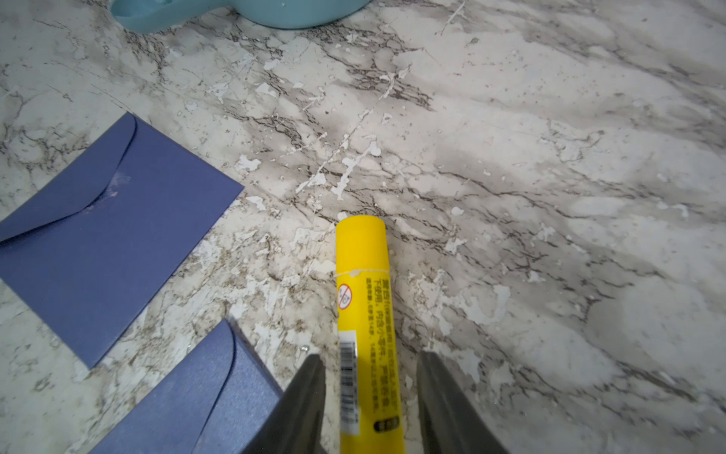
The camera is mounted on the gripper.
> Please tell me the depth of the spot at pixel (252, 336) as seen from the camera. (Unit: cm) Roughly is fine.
Around 13 centimeters
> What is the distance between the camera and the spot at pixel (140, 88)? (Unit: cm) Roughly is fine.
Around 19 centimeters
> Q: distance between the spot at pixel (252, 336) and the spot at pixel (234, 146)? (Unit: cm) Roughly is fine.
Around 11 centimeters
